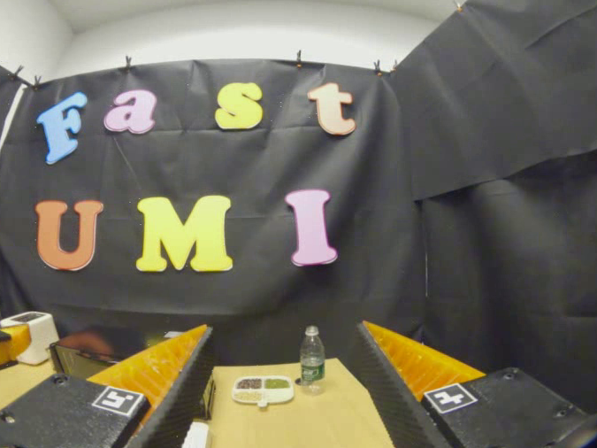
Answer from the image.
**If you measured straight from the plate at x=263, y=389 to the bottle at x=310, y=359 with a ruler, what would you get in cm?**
17.9 centimetres.

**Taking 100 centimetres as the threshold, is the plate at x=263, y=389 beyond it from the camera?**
Nope.

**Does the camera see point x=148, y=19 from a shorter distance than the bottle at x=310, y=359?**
Nope.

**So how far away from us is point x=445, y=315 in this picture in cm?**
90.5 centimetres.

